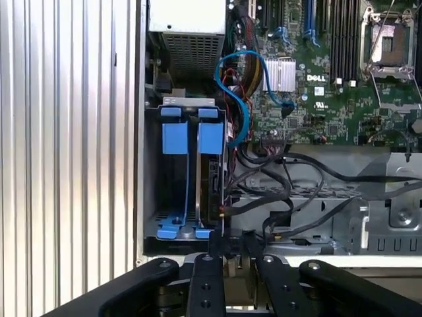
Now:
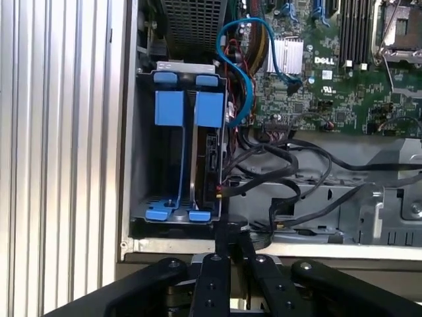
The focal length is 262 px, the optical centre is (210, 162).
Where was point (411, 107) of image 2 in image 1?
[398, 119]
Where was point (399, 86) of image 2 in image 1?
[386, 100]
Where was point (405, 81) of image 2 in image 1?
[393, 95]
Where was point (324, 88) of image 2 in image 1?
[317, 103]
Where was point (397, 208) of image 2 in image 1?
[386, 216]
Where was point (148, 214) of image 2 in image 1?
[159, 234]
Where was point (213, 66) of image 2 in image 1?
[213, 99]
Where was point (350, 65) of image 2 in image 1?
[340, 82]
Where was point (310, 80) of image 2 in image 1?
[303, 97]
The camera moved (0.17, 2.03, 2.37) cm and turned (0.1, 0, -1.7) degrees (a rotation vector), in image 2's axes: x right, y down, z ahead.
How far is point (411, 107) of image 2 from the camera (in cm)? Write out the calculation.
Match in image 1: (398, 119)
Lens distortion: small
Corrected for the turn = (398, 119) rotated by (-0.1, 0, 1.7) degrees = (399, 125)
Disparity in y = 125 − 107 = 18 px
Pixels from centre = 125 − 162 = -37 px
Depth = (focal length × move down − pixels from centre × move ahead) ÷ disparity = (262 × 2.03 − (-37) × 2.37) ÷ 18 = (531.86 − (-87.69)) ÷ 18 = 619.55 ÷ 18 = 34.4 cm
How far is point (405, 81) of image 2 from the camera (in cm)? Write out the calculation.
Match in image 1: (393, 95)
Lens distortion: small
Corrected for the turn = (393, 95) rotated by (-0.1, 0, 1.7) degrees = (395, 101)
Disparity in y = 101 − 81 = 20 px
Pixels from centre = 101 − 162 = -61 px
Depth = (focal length × move down − pixels from centre × move ahead) ÷ disparity = (262 × 2.03 − (-61) × 2.37) ÷ 20 = (531.86 − (-144.57)) ÷ 20 = 676.43 ÷ 20 = 33.8 cm
